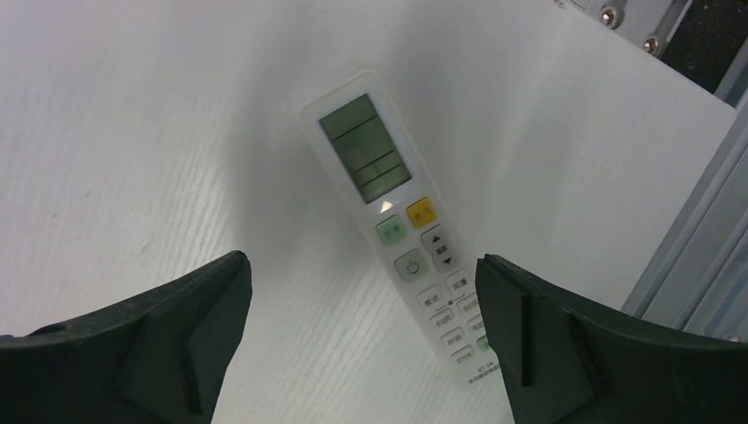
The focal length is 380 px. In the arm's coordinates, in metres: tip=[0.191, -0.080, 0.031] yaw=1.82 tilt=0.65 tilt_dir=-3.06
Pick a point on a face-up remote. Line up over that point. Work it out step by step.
Face-up remote: pixel (364, 149)
Going straight down, the gripper lands at: (355, 236)
Gap right in the picture ≈ 0.002 m
Gap up in the picture ≈ 0.041 m
Picture right, in the arm's axes = (cos(yaw), sin(yaw)) = (cos(1.82), sin(1.82)) = (-0.247, 0.969)
Picture up, in the arm's axes = (-sin(yaw), cos(yaw)) = (-0.969, -0.247)
Move = gap right × picture right + gap up × picture up = 0.002 × (-0.247, 0.969) + 0.041 × (-0.969, -0.247) = (-0.040, -0.008) m
Goal = tip + move = (0.191, -0.080) + (-0.040, -0.008) = (0.151, -0.088) m
Length of the move = √((-0.040)² + (-0.008)²) = 0.041 m
Lined up to begin with (within 0.02 m)? 0.041 ≥ 0.02, so no
